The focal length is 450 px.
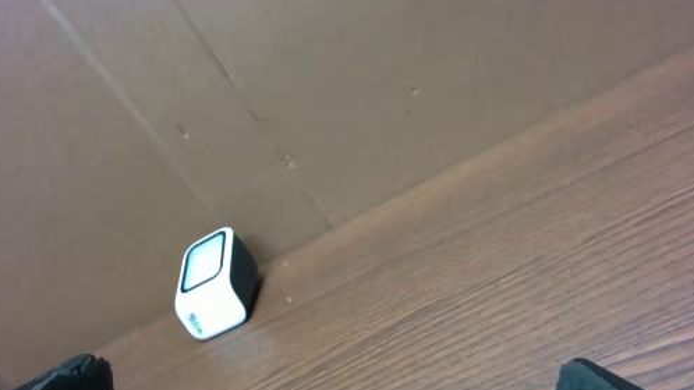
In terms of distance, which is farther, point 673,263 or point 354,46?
point 354,46

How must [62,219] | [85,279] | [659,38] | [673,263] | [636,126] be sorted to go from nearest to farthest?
[673,263] → [636,126] → [659,38] → [62,219] → [85,279]

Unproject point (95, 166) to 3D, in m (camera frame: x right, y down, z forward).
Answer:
(-0.367, -0.042, 0.655)

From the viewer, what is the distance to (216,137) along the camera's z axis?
622 mm

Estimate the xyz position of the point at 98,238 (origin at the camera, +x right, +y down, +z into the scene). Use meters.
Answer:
(-0.397, 0.070, 0.711)

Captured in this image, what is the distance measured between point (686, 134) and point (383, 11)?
335mm

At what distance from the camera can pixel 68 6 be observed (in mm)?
562

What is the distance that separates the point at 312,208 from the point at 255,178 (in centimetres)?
9.2

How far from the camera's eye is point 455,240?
0.464 meters

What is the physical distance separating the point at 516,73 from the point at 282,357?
43.1 cm

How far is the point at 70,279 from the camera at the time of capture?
0.753m

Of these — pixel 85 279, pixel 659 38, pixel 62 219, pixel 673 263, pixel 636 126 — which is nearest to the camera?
pixel 673 263

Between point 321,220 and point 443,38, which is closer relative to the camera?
point 443,38

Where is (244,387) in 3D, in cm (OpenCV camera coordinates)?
(-10.4, 19.6, 44.8)

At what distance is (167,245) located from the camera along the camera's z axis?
2.315ft

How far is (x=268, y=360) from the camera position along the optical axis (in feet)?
1.529

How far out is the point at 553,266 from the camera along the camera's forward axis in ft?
1.176

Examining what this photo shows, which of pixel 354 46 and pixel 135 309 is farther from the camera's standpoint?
pixel 135 309

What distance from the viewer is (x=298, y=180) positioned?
64.1 cm

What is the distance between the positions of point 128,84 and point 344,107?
28.8 cm

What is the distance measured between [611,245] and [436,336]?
15.1 centimetres

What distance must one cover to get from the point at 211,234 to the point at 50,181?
0.871 ft

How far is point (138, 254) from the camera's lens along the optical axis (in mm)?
717
